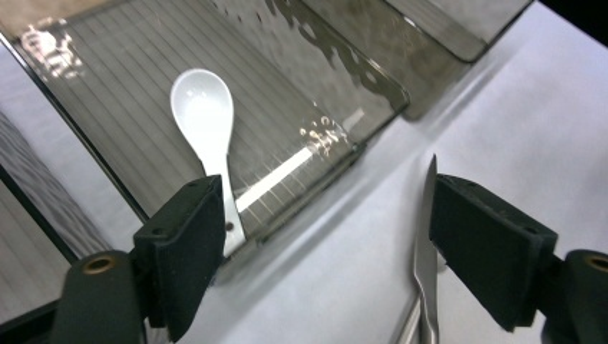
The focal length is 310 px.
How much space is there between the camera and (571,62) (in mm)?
342

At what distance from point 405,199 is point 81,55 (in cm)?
28.1

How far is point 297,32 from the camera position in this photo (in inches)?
8.71

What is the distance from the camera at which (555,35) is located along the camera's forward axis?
357 millimetres

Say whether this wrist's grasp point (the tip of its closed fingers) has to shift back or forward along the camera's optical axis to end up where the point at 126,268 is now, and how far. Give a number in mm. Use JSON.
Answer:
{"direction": "back", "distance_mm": 51}

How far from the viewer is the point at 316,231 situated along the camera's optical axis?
0.722 feet

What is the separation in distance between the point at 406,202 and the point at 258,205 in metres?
0.113

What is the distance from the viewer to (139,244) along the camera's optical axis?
0.216 feet

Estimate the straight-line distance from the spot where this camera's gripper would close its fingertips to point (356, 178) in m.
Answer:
0.132

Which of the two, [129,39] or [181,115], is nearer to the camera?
[181,115]

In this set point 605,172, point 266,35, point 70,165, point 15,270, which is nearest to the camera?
point 15,270

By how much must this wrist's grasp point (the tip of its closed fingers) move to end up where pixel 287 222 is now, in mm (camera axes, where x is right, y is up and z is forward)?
(-21, -27, 102)

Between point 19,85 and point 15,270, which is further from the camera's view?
point 19,85

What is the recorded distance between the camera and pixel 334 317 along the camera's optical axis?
0.655ft

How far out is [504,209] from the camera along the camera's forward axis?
75 mm

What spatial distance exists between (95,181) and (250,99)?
4.95 inches

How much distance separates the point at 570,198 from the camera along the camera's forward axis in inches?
10.47

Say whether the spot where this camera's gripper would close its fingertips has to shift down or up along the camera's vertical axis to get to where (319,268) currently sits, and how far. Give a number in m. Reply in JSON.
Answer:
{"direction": "down", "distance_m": 0.058}

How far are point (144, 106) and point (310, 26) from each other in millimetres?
138

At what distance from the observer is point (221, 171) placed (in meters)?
0.210

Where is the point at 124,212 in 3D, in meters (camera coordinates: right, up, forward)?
(-0.119, -0.027, 0.205)

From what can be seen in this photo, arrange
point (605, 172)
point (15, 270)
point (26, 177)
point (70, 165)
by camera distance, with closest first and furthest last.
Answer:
point (26, 177) → point (15, 270) → point (70, 165) → point (605, 172)

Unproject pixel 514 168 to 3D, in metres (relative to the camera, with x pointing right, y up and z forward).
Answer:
(0.183, 0.003, 0.270)

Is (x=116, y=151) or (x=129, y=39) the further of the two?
(x=129, y=39)

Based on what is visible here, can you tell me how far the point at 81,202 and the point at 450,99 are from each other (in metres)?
0.310

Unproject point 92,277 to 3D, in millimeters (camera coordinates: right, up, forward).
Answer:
(-41, -20, 60)

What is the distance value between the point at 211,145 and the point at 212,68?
83 millimetres
